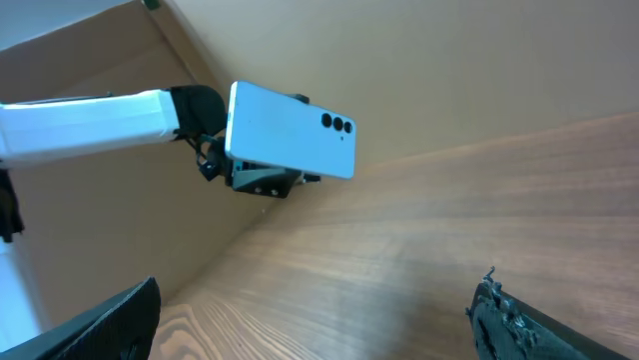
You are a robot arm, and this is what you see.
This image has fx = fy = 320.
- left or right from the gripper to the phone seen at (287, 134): left
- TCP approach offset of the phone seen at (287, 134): 8.8 inches
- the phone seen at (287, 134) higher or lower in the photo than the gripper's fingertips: higher
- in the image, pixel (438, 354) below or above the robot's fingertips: below
